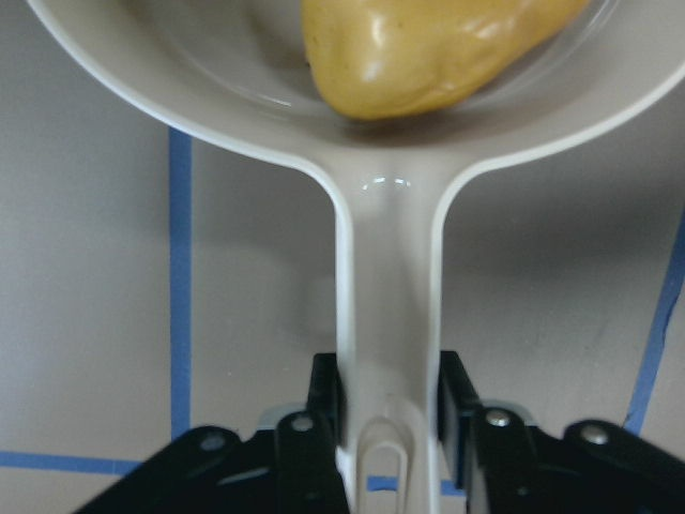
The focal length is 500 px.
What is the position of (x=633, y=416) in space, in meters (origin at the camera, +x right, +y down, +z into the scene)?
(0.149, 0.085, 0.264)

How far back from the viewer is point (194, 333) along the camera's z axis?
9.67 inches

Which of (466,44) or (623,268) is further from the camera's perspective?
(623,268)

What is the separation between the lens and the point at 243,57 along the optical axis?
0.602ft

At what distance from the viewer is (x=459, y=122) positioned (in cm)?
17.9

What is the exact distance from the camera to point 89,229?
0.23 m

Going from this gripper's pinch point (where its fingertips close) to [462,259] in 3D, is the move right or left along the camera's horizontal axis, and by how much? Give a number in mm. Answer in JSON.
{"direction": "right", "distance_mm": 42}

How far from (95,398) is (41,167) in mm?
116

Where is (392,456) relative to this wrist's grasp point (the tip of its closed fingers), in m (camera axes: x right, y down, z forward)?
(0.002, 0.028, 0.007)

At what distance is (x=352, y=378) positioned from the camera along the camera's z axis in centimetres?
14.8

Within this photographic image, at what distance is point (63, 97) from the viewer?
0.22 m

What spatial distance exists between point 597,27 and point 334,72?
0.320ft

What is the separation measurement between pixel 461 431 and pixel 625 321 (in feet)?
0.56

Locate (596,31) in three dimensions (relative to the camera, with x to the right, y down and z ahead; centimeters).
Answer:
(8.7, -7.9, 17.7)

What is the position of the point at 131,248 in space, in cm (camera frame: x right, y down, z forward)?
(-10.3, -0.3, 23.4)

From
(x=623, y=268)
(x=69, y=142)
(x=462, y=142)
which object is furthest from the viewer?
(x=623, y=268)

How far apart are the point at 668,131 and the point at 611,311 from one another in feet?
0.29

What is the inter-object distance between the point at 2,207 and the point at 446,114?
20.1cm

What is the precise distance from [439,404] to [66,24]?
0.15 m

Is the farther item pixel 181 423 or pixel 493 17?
pixel 181 423

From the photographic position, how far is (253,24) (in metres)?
0.18

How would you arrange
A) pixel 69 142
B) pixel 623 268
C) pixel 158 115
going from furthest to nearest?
pixel 623 268 > pixel 69 142 > pixel 158 115

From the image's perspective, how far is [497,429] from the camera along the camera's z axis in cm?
10.6

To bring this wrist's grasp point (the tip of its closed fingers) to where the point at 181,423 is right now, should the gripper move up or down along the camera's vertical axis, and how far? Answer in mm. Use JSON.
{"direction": "down", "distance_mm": 48}

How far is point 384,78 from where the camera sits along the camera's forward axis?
6.03 inches

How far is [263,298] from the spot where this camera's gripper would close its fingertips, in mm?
100

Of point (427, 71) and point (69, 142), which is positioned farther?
point (69, 142)
